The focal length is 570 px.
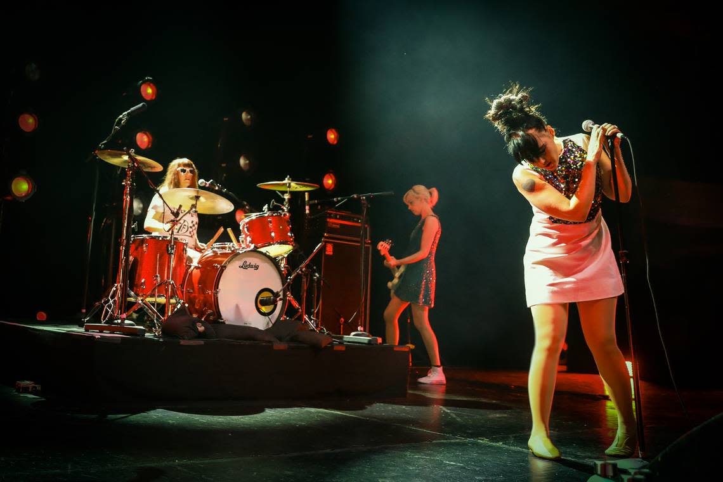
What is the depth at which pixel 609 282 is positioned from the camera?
2.74m

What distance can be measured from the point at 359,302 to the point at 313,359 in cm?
355

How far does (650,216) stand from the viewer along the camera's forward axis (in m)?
7.31

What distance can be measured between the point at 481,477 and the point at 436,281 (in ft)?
23.0

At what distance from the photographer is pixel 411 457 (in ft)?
8.61

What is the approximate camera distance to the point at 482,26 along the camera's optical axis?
7.69 metres

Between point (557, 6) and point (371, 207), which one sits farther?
point (371, 207)

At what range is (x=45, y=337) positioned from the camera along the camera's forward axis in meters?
3.90

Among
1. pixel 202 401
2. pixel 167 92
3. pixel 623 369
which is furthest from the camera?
pixel 167 92

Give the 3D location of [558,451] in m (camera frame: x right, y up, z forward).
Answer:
(0.93, -0.99, 2.67)

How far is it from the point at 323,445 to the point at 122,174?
5.92m

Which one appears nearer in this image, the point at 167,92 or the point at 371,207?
the point at 167,92

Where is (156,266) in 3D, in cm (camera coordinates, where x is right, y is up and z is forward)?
(-204, -25, 565)

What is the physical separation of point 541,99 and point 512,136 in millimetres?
5214

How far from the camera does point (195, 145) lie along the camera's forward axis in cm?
833

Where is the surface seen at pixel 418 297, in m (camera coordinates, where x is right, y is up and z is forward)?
(0.61, -0.61, 6.12)

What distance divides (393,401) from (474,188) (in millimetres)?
5132

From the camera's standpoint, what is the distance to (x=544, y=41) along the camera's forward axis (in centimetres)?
722

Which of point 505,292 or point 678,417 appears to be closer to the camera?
point 678,417

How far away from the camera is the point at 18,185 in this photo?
21.3ft

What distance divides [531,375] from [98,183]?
250 inches

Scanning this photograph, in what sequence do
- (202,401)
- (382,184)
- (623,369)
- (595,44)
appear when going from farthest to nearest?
(382,184), (595,44), (202,401), (623,369)

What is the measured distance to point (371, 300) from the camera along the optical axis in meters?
9.38
